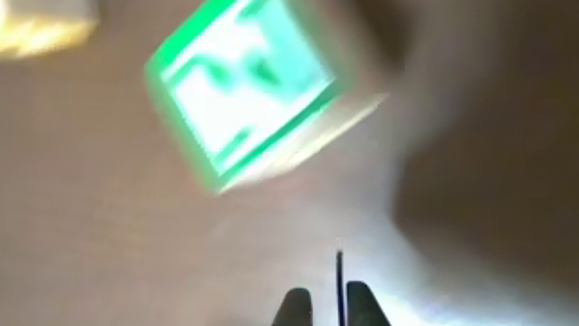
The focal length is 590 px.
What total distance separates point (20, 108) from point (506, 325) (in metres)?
0.142

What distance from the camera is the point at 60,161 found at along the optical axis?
0.167m

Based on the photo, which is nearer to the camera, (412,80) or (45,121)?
(412,80)

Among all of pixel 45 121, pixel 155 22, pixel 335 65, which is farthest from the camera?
pixel 45 121

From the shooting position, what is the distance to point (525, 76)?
0.353 feet

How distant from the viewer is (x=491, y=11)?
0.109 metres

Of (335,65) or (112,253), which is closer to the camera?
(335,65)

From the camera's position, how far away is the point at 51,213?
0.171 meters

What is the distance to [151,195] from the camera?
0.153 metres

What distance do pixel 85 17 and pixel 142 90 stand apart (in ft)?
0.078

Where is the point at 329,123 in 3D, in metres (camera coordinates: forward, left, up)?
(0.108, -0.008, 0.007)

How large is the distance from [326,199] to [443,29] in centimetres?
4.4

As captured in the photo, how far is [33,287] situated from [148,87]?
0.075m

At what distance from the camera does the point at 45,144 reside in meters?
0.169

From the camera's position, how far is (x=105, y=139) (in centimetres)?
15.8

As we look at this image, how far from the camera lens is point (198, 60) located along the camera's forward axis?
10.4cm

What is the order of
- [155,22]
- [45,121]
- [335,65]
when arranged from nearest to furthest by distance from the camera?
[335,65] → [155,22] → [45,121]

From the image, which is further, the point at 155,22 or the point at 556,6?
the point at 155,22

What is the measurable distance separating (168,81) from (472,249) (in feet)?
0.222

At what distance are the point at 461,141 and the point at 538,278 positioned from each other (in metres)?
0.030

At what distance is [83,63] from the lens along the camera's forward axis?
15.8 centimetres

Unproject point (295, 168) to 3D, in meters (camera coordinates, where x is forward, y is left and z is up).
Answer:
(0.132, -0.002, -0.001)

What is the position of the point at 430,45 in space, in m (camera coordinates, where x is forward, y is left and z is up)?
(0.115, -0.028, 0.024)
